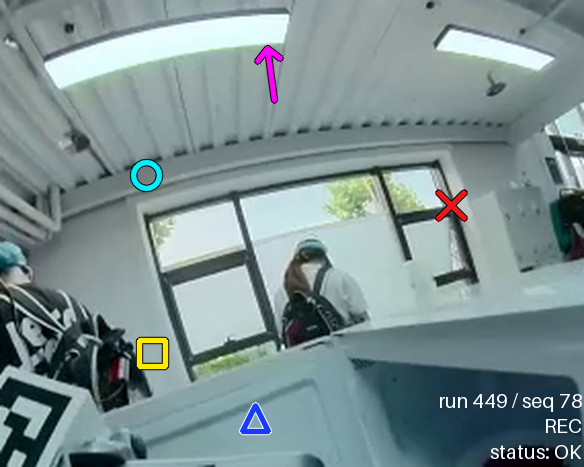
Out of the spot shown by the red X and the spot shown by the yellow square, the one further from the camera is the spot shown by the red X.
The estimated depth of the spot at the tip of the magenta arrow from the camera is 1.86 m.
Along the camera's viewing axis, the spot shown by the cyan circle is 2.52 m out.
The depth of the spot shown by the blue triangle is 0.27 m.
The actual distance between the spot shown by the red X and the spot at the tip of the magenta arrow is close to 2.36 m.
